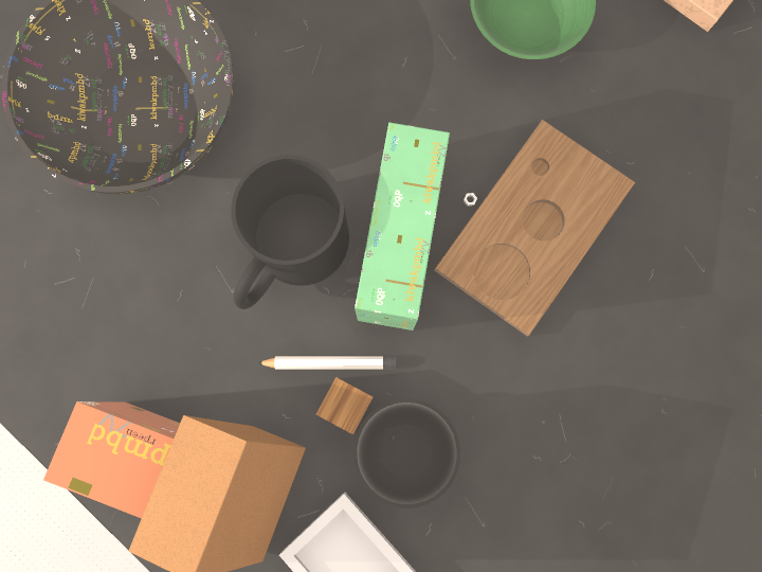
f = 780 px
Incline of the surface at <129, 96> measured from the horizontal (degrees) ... 0°
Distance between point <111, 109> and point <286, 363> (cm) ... 26.2 cm
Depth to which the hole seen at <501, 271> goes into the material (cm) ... 0.4 cm
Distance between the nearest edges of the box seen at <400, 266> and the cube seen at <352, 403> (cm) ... 4.9 cm
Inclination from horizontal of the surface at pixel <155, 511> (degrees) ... 14°
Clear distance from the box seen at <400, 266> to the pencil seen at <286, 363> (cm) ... 2.3 cm
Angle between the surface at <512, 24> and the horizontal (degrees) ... 0°
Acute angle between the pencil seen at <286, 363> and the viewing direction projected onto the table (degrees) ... 89°
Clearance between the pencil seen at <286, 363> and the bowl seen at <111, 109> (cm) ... 15.7 cm
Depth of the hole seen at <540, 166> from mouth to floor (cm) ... 0.5 cm
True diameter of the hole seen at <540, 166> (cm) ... 1.5 cm
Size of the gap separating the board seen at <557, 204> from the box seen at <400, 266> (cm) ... 0.9 cm
